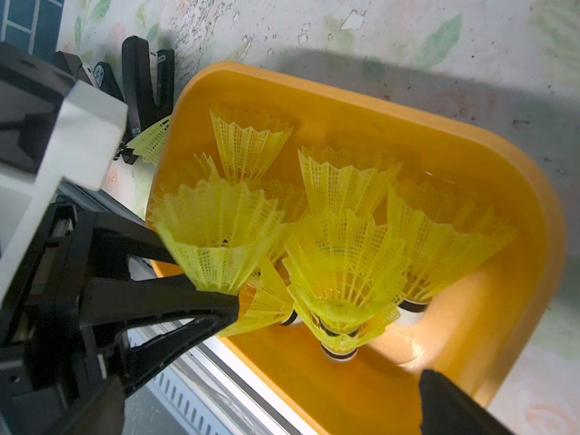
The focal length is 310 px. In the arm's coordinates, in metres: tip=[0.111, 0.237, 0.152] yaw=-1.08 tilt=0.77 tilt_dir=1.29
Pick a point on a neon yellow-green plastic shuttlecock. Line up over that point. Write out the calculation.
Neon yellow-green plastic shuttlecock: pixel (347, 179)
Where the gripper would land: (349, 324)
Error right in the picture ≈ -0.005 m
Error up in the picture ≈ 0.072 m
Picture right, in the arm's axes = (cos(yaw), sin(yaw)) = (cos(-1.08), sin(-1.08)) = (0.471, -0.882)
Picture up, in the arm's axes = (-sin(yaw), cos(yaw)) = (0.882, 0.471)
Move = error right × picture right + error up × picture up = -0.005 × (0.471, -0.882) + 0.072 × (0.882, 0.471) = (0.061, 0.038) m
New position = tip + move = (0.111, 0.237) + (0.061, 0.038) = (0.172, 0.275) m
Length of the move = √(0.061² + 0.038²) = 0.072 m
Lined up to begin with (within 0.02 m)? 0.072 ≥ 0.02, so no
